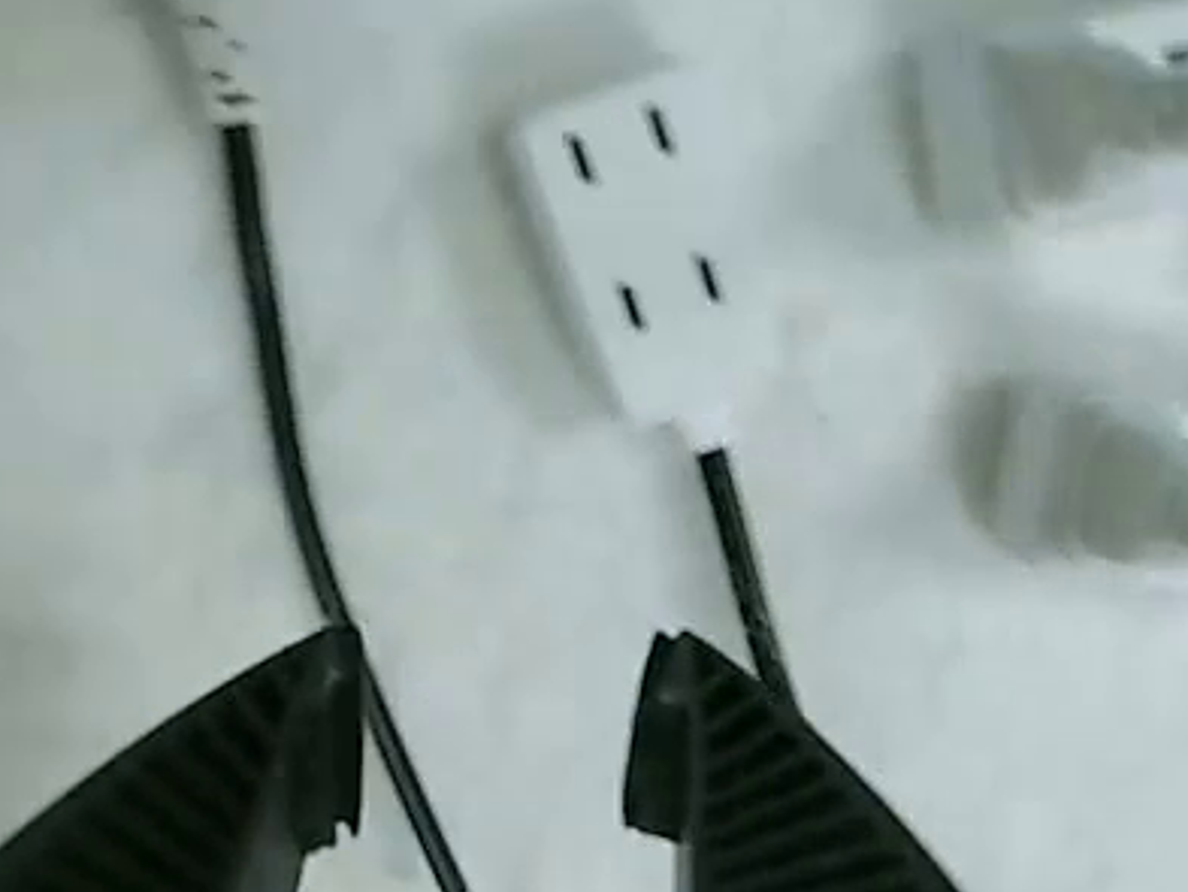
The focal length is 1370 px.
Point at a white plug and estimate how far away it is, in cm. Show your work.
Pixel: (1065, 119)
Edge pixels: (1111, 10), (1137, 214)
Span in pixels = √((1137 − 1111)² + (214 − 10)²) = 206 px
Physical span ≈ 3.2 cm
Depth = focal length × physical span ÷ span in pixels = 1370 × 3.2 ÷ 206 = 21.3 cm
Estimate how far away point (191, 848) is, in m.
0.10
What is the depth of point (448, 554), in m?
0.23
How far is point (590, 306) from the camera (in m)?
0.20
